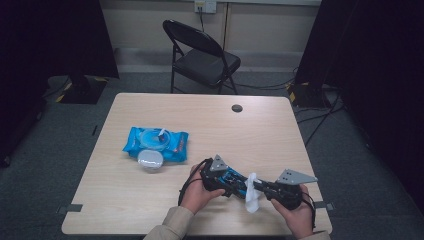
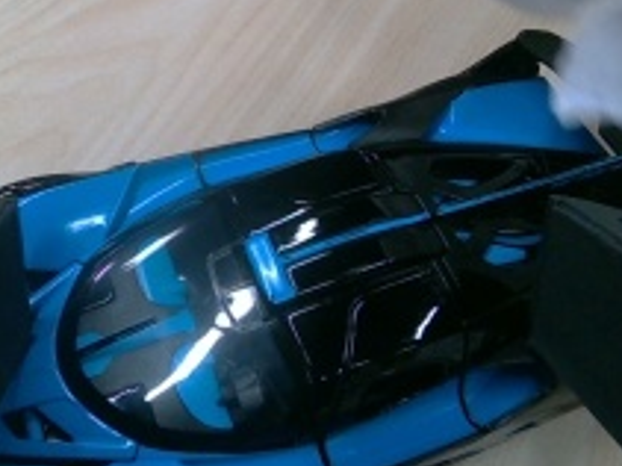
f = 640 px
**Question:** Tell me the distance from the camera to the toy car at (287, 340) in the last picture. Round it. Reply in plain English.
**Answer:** The camera is separated from the toy car at (287, 340) in the last picture by 4 inches.

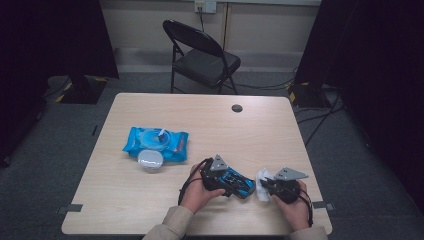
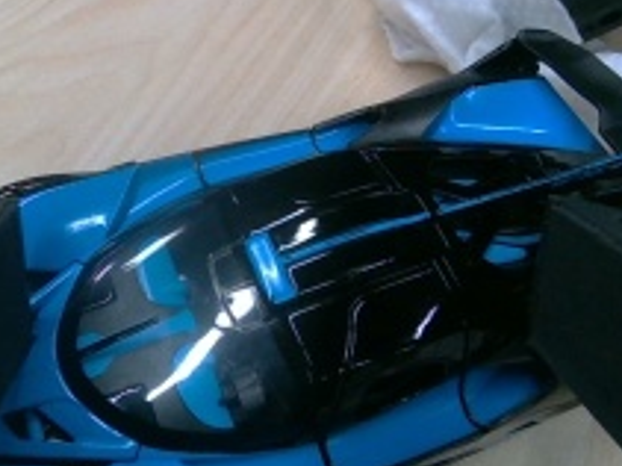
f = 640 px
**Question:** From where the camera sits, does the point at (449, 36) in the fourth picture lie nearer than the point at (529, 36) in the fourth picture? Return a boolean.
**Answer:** False

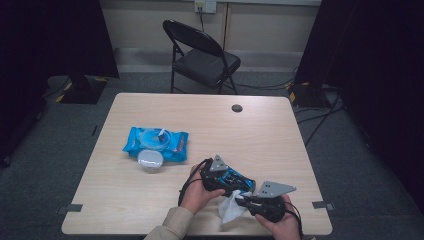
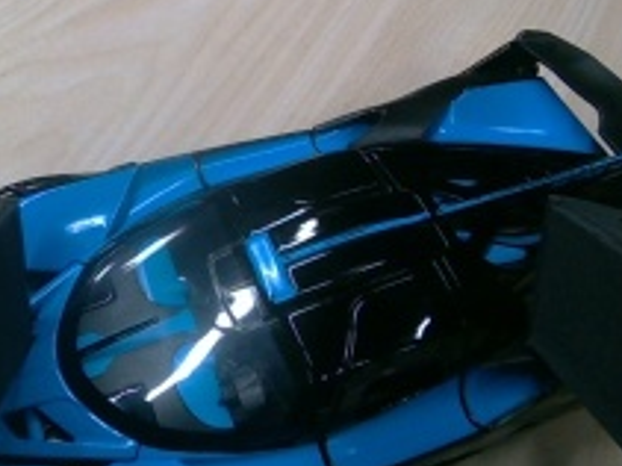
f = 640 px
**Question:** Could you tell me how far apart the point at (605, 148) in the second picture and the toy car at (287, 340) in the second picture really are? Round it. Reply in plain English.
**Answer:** From the point at (605, 148) in the second picture to the toy car at (287, 340) in the second picture it is 3 inches.

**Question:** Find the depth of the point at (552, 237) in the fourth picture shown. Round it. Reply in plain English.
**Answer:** From the lens, the point at (552, 237) in the fourth picture shown is about 4 inches away.

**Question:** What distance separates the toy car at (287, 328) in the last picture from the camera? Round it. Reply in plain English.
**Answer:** The toy car at (287, 328) in the last picture sits 4 inches from the camera.

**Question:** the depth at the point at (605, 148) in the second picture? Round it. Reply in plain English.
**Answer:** The point at (605, 148) in the second picture has a depth from the camera of 5 inches.

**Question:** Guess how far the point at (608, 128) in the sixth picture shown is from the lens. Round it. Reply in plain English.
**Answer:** The distance between the lens and the point at (608, 128) in the sixth picture shown is 5 inches.

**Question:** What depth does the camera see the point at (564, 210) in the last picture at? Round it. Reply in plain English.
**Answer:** Seen from the camera, the point at (564, 210) in the last picture lies at a depth of 3 inches.

